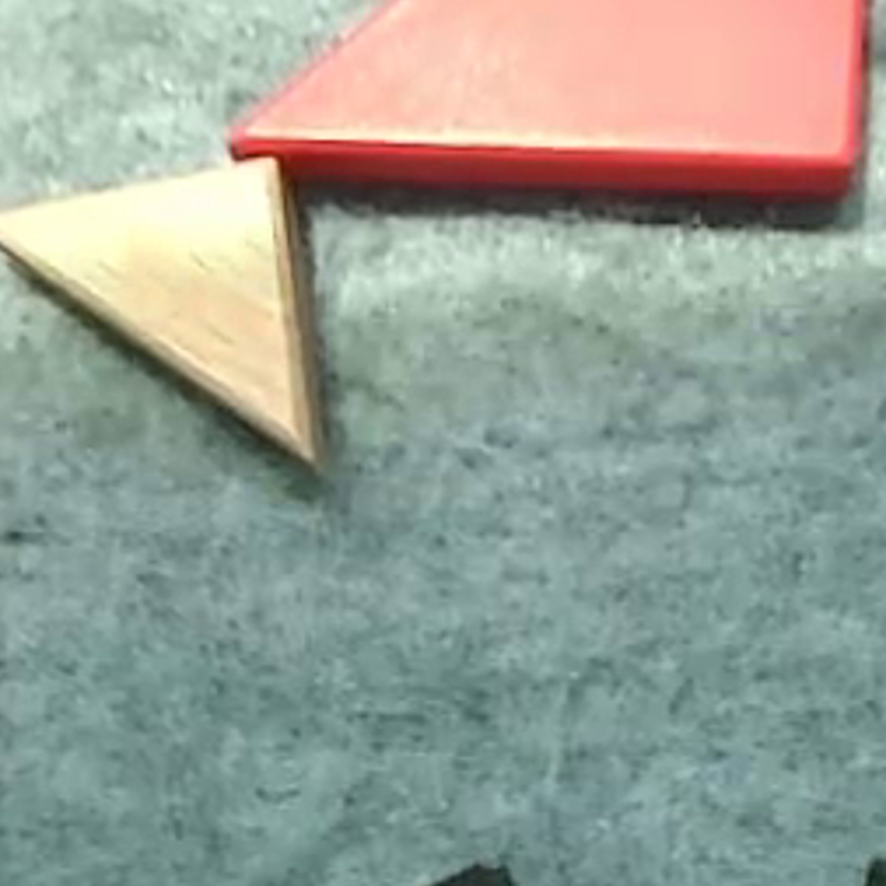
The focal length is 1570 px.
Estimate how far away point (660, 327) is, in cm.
17.5
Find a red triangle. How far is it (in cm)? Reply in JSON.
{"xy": [635, 5], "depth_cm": 17.1}
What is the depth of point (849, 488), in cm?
17.1
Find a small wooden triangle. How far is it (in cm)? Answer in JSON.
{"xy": [201, 285], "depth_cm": 16.7}
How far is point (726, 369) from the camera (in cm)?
17.4
